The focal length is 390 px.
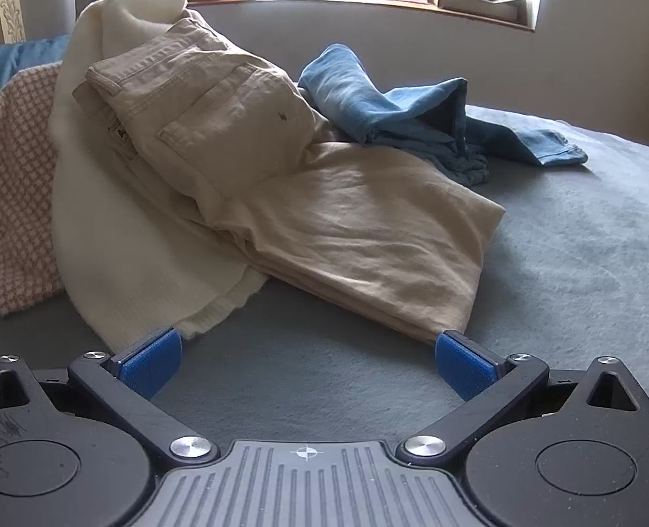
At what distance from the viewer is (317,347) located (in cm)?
33.3

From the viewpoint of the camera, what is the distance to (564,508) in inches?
1.74

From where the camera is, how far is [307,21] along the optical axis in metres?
1.280

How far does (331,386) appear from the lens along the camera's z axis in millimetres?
306

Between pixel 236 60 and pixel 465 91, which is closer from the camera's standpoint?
pixel 236 60

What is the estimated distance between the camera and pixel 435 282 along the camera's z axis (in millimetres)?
342

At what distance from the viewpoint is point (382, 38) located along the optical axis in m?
1.287

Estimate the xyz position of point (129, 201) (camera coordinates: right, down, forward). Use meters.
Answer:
(-0.204, -0.063, 0.376)

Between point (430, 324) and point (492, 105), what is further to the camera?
point (492, 105)

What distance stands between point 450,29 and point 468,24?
75mm

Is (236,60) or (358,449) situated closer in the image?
(358,449)

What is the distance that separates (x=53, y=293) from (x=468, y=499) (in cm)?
42.9

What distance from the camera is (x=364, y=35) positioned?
4.226 feet

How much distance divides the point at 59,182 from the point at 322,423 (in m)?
0.336

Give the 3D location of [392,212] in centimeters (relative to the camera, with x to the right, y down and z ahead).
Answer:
(6.5, -4.9, 37.4)

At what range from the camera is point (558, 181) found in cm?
55.7

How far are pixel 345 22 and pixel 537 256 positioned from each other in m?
1.230
